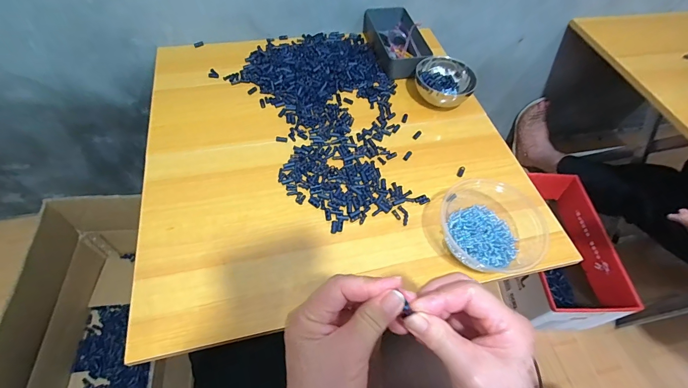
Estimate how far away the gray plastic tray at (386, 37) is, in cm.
70.0
